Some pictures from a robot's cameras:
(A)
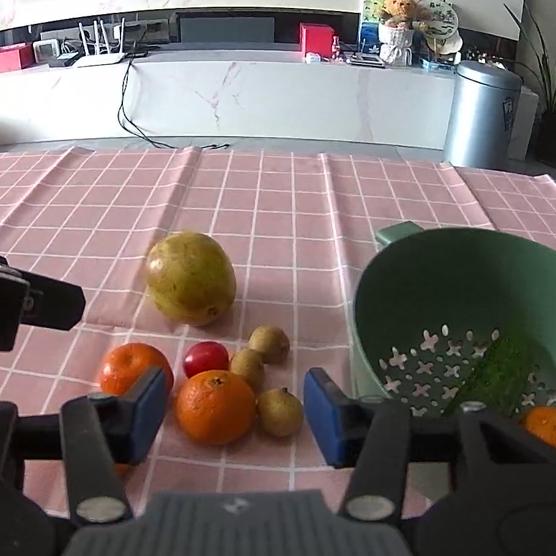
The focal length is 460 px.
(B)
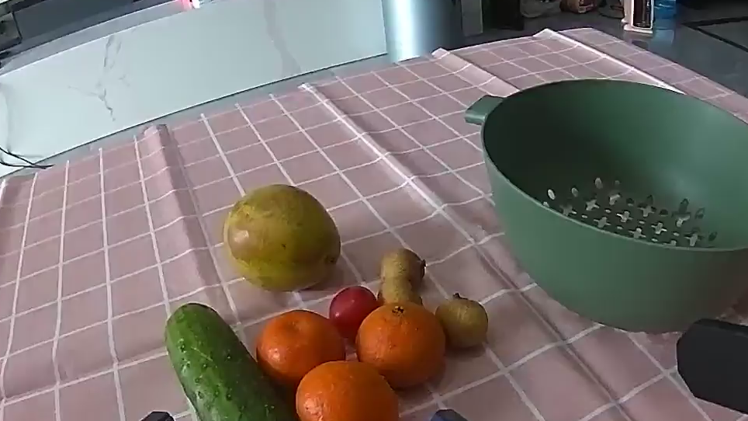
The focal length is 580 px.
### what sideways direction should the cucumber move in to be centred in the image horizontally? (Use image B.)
Right

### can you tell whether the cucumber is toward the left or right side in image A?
Right

